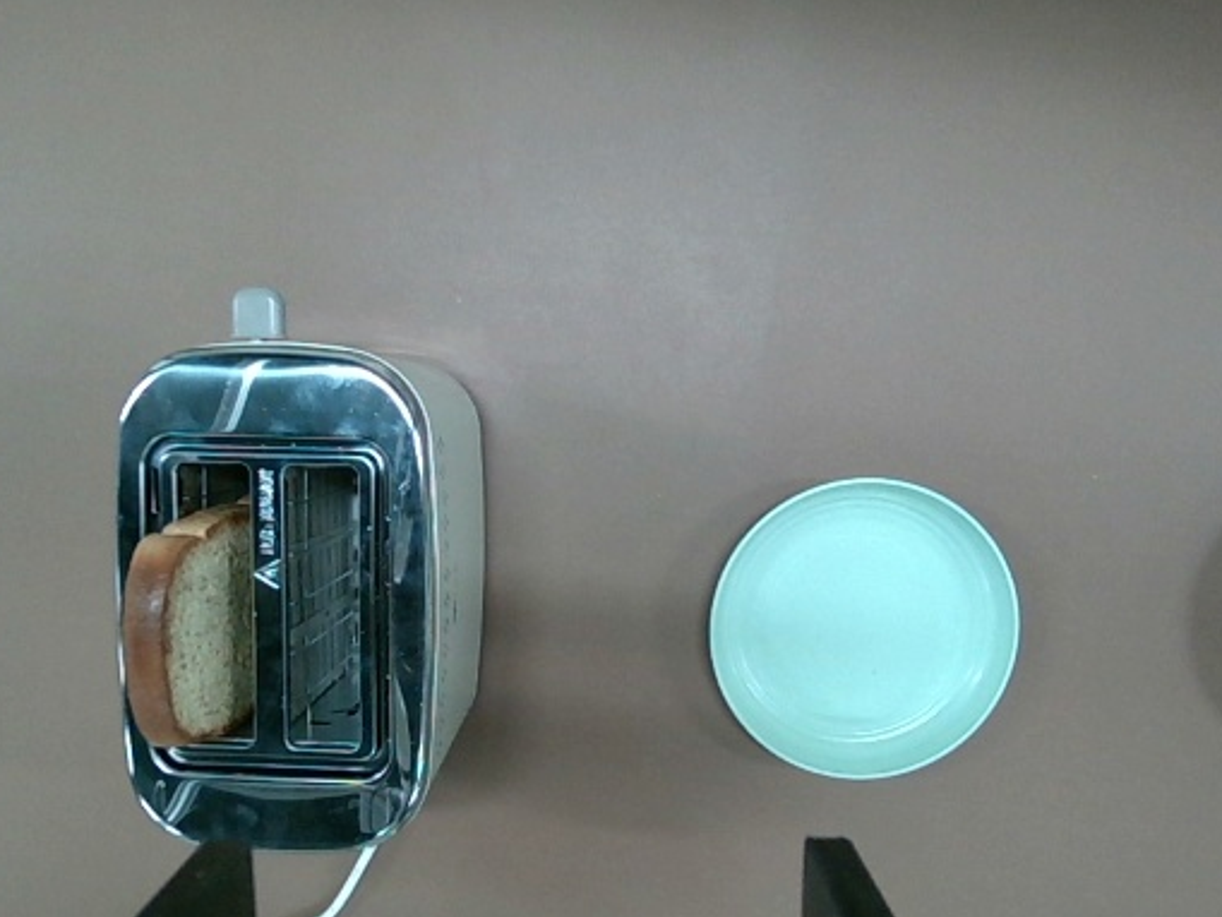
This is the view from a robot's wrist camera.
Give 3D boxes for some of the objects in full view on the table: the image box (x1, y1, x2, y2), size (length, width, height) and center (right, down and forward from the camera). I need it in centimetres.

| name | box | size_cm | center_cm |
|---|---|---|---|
| mint green plate | [711, 478, 1020, 780] | [19.5, 19.1, 1.6] | [16.3, 11.2, 61.0] |

